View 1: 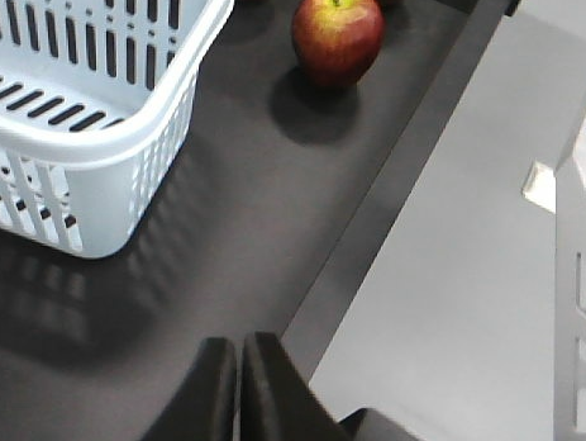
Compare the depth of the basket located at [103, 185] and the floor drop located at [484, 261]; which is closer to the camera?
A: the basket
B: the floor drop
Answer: A
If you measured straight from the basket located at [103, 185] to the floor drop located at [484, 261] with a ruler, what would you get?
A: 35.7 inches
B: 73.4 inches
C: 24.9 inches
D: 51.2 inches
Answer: A
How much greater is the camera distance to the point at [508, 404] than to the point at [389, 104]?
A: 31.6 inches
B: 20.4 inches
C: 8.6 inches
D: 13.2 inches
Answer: B
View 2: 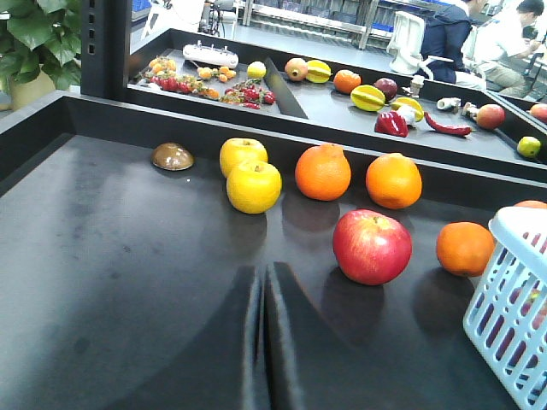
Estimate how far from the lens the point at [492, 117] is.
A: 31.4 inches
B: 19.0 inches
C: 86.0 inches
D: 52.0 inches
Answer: D
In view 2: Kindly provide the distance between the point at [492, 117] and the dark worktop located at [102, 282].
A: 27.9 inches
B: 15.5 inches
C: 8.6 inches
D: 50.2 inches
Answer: D
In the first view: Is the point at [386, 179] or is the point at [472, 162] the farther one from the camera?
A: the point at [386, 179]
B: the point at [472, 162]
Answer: B
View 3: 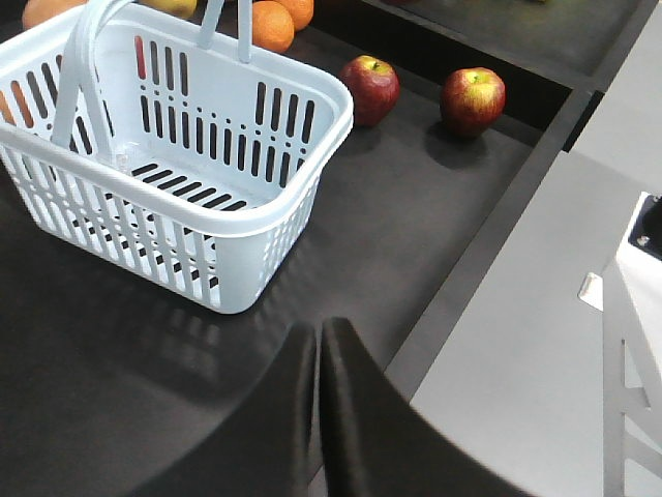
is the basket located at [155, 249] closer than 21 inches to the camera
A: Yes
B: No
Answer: A
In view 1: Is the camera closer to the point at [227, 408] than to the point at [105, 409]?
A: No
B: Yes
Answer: B
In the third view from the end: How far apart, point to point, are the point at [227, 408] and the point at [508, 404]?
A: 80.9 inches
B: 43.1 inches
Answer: B
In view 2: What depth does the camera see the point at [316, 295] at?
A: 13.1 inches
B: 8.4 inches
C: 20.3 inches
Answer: C
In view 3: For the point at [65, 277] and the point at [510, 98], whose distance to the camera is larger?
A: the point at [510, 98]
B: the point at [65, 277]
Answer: A
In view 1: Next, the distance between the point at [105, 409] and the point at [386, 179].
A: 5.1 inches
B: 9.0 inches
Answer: B
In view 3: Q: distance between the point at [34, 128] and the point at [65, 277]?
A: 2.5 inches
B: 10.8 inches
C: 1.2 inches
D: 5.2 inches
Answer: D
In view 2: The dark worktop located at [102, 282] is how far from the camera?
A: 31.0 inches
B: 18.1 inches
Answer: B
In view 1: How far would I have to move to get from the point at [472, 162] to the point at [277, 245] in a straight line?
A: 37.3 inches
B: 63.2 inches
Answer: A
